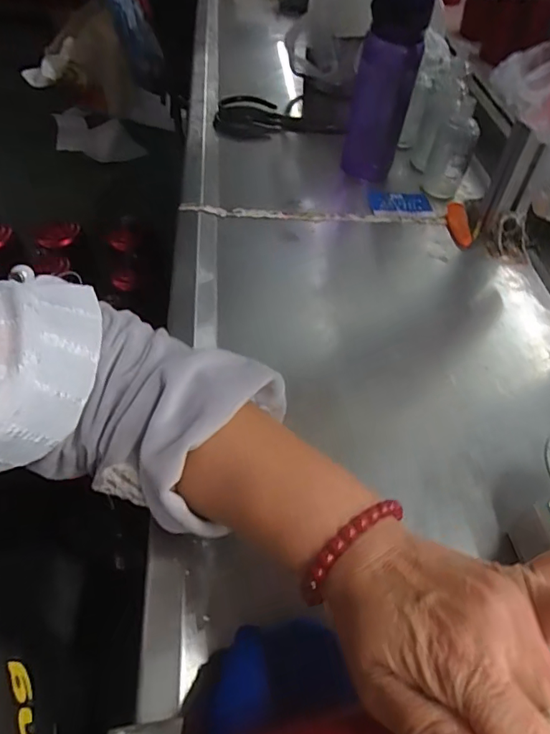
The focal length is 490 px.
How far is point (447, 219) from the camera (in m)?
0.598
